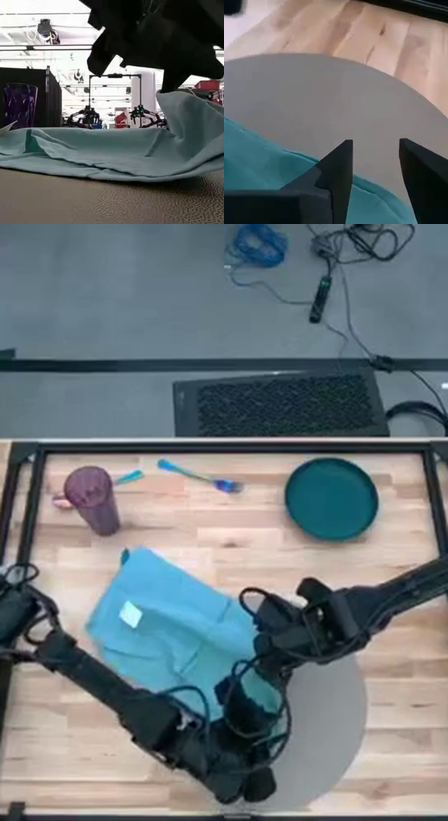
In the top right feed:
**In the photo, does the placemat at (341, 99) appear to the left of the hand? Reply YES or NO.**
YES

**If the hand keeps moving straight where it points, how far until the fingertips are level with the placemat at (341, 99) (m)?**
about 0.128 m

